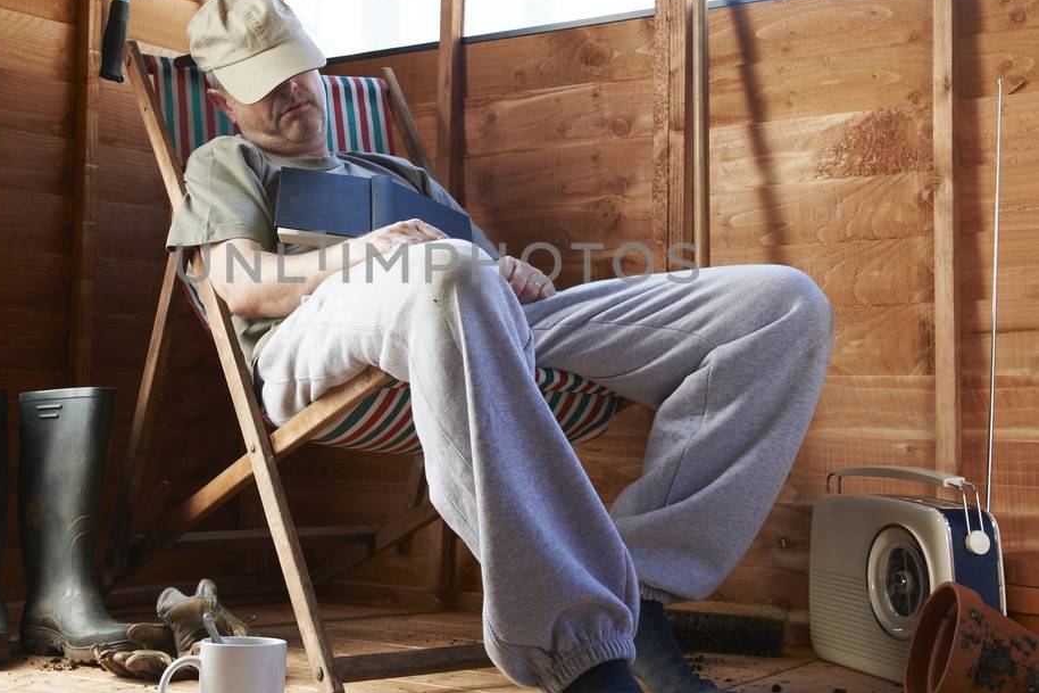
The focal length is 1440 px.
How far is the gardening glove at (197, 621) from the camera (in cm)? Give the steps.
Opposite edges: (174, 647), (245, 624)
Physical span ~ 11.4 cm
Span in pixels = sqrt((245 - 174)**2 + (647 - 624)**2) = 75 px
Distance from the camera = focal length * physical span / span in pixels = 1440 * 11.4 / 75 = 218.9 cm
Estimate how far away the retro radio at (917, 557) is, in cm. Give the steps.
Opposite edges: (901, 466), (901, 685)
Physical span ~ 32.8 cm
Span in pixels = 685 - 466 = 219 px
Distance from the camera = focal length * physical span / span in pixels = 1440 * 32.8 / 219 = 215.7 cm
